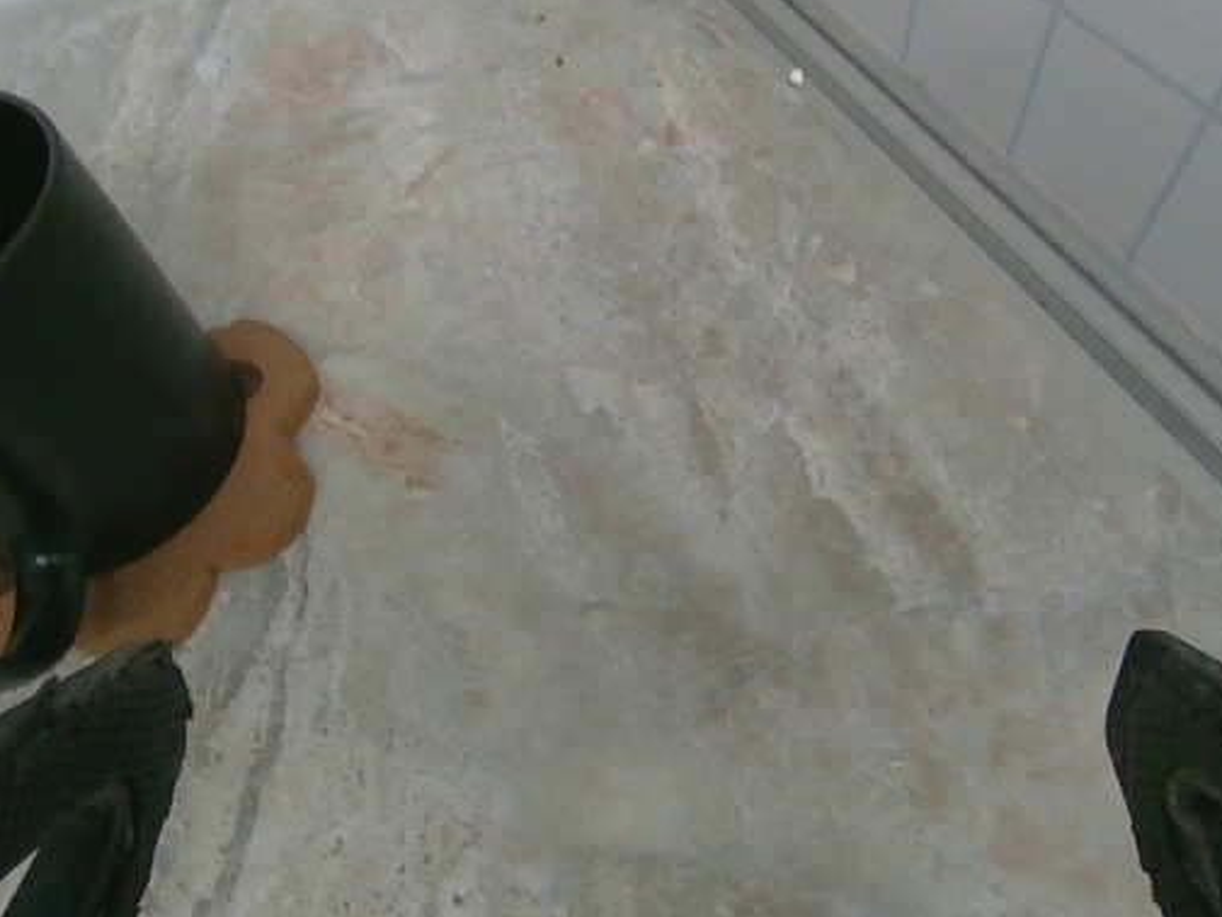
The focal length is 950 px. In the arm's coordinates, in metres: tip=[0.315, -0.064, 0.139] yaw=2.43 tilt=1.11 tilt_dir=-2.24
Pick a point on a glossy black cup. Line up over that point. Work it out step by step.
Glossy black cup: pixel (13, 316)
Spot straight below the gripper: (699, 885)
Offset right in the image ≈ -0.129 m
Offset up in the image ≈ 0.087 m
Image right, in the arm's axes = (cos(yaw), sin(yaw)) = (cos(2.43), sin(2.43)) = (-0.757, 0.653)
Image up, in the arm's axes = (-sin(yaw), cos(yaw)) = (-0.653, -0.757)
Move = offset right × image right + offset up × image up = -0.129 × (-0.757, 0.653) + 0.087 × (-0.653, -0.757) = (0.041, -0.150) m
Goal = tip + move = (0.315, -0.064) + (0.041, -0.150) = (0.356, -0.214) m
Length of the move = √(0.041² + (-0.150)²) = 0.156 m
Already lined up (within 0.02 m)? 0.156 ≥ 0.02, so no
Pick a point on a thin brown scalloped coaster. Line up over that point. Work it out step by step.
Thin brown scalloped coaster: pixel (250, 474)
Spot straight below the gripper: (699, 885)
Offset right in the image ≈ -0.119 m
Offset up in the image ≈ 0.100 m
Image right, in the arm's axes = (cos(yaw), sin(yaw)) = (cos(2.43), sin(2.43)) = (-0.757, 0.653)
Image up, in the arm's axes = (-sin(yaw), cos(yaw)) = (-0.653, -0.757)
Move = offset right × image right + offset up × image up = -0.119 × (-0.757, 0.653) + 0.100 × (-0.653, -0.757) = (0.025, -0.153) m
Goal = tip + move = (0.315, -0.064) + (0.025, -0.153) = (0.340, -0.217) m
Length of the move = √(0.025² + (-0.153)²) = 0.155 m
Already lined up (within 0.02 m)? 0.155 ≥ 0.02, so no
